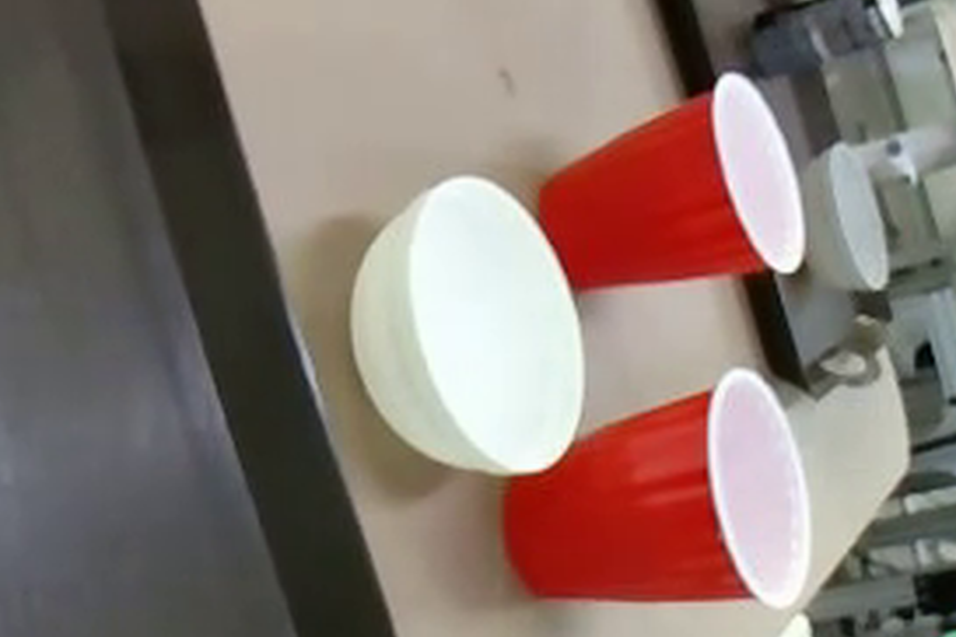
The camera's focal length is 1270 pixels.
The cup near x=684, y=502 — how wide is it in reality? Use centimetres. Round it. Around 8 centimetres across.
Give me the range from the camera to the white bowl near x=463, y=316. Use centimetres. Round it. Depth: 47 centimetres.
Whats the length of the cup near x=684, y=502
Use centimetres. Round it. 13 centimetres or so.
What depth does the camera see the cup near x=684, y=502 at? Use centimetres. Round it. 48 centimetres, roughly.
